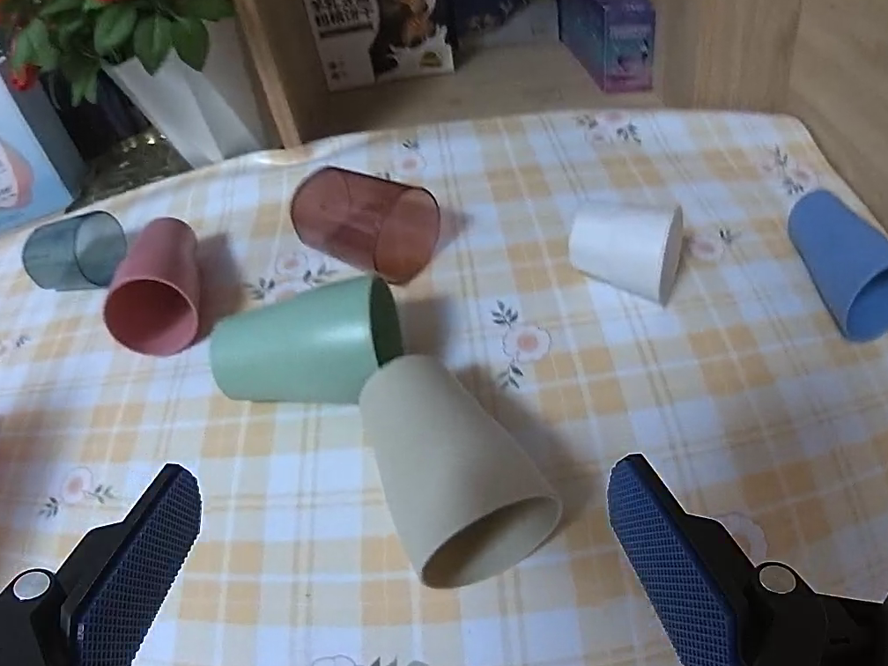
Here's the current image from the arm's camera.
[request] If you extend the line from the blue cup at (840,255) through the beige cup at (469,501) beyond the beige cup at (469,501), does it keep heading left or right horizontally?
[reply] left
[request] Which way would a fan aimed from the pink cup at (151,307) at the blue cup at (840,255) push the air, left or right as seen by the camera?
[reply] right
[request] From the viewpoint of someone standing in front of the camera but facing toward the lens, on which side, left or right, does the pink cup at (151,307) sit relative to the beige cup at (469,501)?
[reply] right
